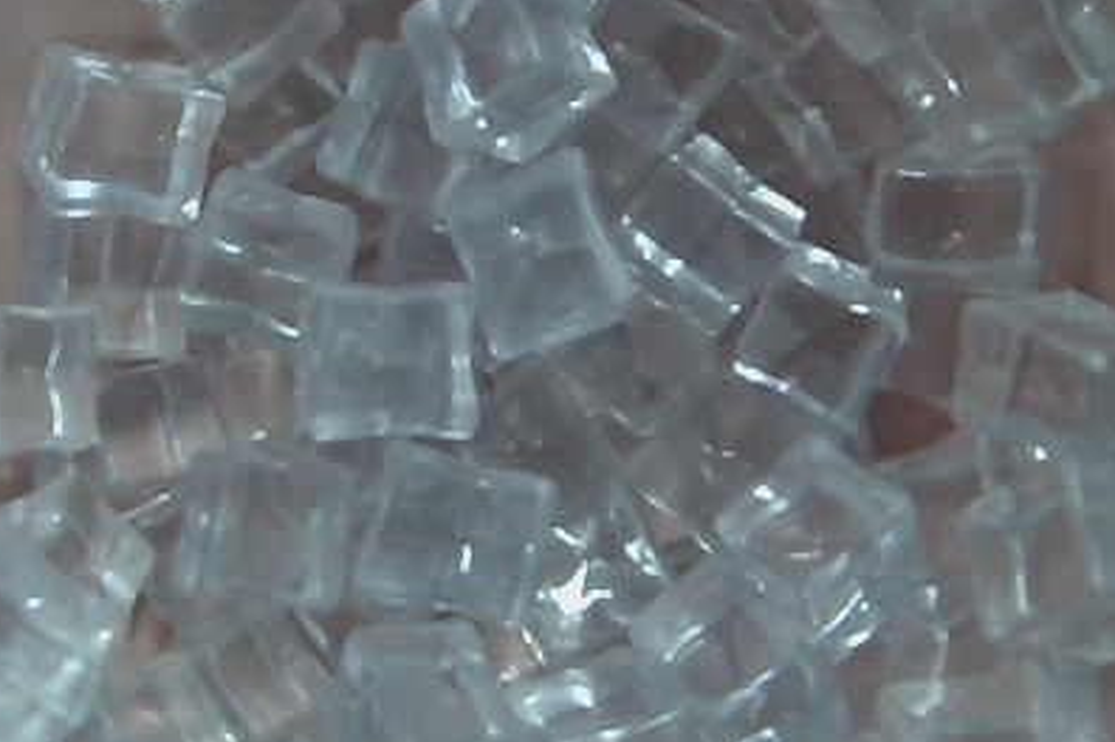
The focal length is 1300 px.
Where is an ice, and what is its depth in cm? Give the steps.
Position in the image: (117, 134)
Edge pixels: (26, 116), (209, 152)
Size in pixels = sqrt((209 - 26)^2 + (152 - 116)^2) = 187 px
Real size: about 2.7 cm
Depth = focal length * real size / size in pixels = 1300 * 2.7 / 187 = 18.8 cm
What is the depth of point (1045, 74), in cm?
18.4
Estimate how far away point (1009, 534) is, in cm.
18.1
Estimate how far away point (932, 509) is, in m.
0.197
